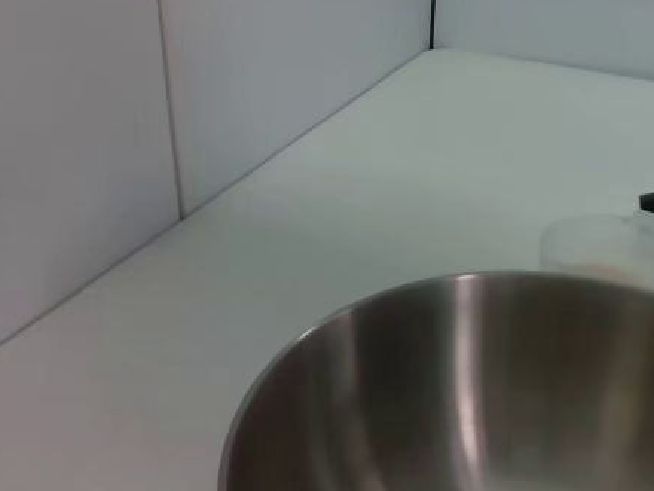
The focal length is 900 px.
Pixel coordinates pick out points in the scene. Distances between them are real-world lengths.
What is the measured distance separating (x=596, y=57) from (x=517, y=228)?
1.039 ft

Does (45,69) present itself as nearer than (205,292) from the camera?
Yes

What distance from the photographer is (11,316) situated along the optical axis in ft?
1.612

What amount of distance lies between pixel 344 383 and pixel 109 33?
254 millimetres

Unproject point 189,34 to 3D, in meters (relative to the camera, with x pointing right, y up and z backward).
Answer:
(-0.084, 0.129, -0.557)

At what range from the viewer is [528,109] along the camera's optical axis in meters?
0.755

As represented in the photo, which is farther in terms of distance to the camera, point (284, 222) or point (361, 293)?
point (284, 222)

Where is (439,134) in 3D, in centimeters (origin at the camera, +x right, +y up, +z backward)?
(8.9, 8.8, -71.3)

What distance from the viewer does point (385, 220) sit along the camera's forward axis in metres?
0.596

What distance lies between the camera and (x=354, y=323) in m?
0.357

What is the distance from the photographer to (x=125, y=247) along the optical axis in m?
0.558

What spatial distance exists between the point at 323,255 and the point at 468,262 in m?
0.090

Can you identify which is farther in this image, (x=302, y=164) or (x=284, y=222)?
(x=302, y=164)

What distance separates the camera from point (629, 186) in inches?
24.83

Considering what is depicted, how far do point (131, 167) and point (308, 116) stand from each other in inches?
8.08

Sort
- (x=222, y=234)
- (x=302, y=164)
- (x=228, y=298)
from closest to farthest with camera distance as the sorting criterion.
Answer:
(x=228, y=298) < (x=222, y=234) < (x=302, y=164)

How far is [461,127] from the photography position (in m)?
0.724

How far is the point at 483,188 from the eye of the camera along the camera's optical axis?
2.083 ft

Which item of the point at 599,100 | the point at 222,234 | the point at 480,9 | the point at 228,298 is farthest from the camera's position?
the point at 480,9

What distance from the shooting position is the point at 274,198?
0.627 meters

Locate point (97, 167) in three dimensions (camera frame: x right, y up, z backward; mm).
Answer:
(-129, 44, -517)

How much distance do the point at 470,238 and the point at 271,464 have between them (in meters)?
0.292

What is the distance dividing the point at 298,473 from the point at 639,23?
2.004 feet
